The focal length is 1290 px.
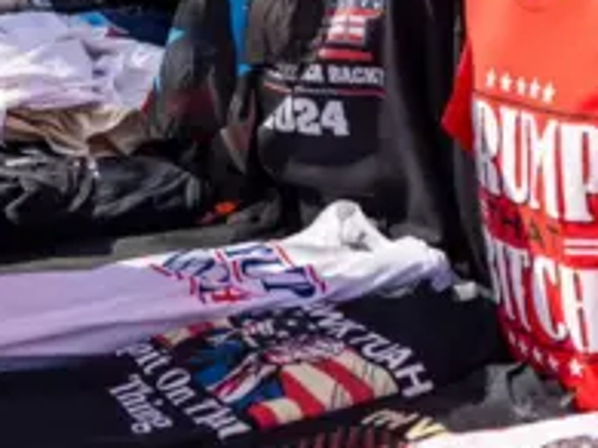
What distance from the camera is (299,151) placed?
102 inches

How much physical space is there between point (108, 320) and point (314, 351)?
13.7 inches

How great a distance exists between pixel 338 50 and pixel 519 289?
0.69 metres

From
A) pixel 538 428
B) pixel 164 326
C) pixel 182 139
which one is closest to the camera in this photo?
pixel 538 428

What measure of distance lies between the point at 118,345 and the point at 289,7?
615 mm

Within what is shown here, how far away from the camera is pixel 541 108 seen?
1811 millimetres

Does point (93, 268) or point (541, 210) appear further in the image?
point (93, 268)

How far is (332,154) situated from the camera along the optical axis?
2538 millimetres

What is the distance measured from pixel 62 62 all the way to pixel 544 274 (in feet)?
5.60

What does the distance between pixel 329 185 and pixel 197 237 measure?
12.8 inches

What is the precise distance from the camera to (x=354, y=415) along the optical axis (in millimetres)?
1929

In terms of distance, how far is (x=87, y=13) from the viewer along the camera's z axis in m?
3.73

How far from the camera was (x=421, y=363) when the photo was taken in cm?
204

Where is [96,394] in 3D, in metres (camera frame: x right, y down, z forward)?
(-0.31, 0.26, 1.96)

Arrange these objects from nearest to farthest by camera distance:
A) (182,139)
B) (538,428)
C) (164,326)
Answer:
1. (538,428)
2. (164,326)
3. (182,139)

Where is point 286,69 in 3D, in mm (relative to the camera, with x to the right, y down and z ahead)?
(-24, -307, 2551)

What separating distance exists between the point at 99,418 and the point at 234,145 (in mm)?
1004

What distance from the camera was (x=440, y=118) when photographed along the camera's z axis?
7.78ft

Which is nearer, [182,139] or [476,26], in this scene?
[476,26]

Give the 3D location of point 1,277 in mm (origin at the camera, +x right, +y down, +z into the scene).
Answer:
(-525, 94, 2284)

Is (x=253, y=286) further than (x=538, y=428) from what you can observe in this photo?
Yes

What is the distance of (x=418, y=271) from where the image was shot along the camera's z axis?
90.1 inches

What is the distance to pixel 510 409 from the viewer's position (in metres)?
1.91
